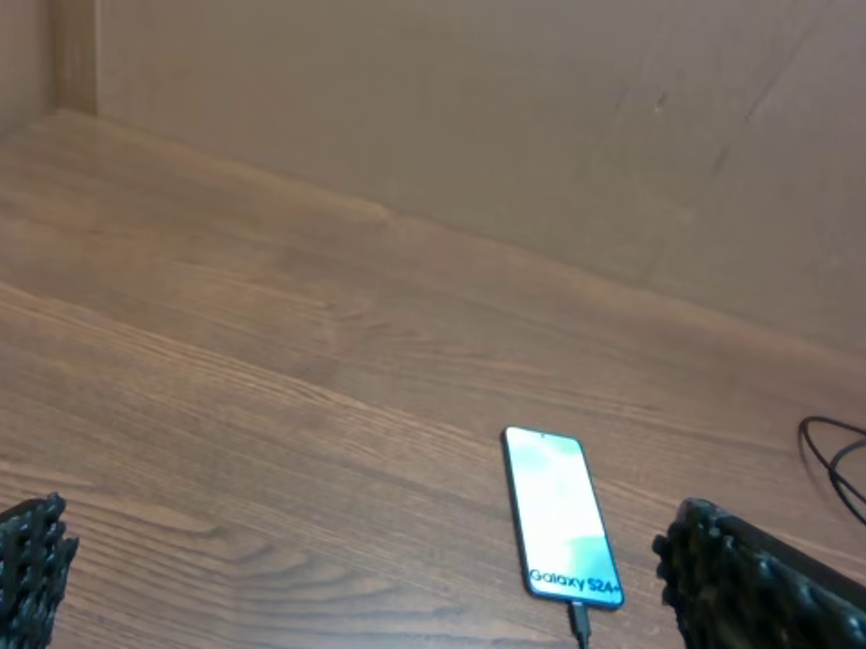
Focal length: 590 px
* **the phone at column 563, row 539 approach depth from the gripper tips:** 27.0 cm
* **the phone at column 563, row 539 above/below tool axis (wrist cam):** Down 28.4 cm
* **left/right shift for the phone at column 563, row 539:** Right 17.2 cm
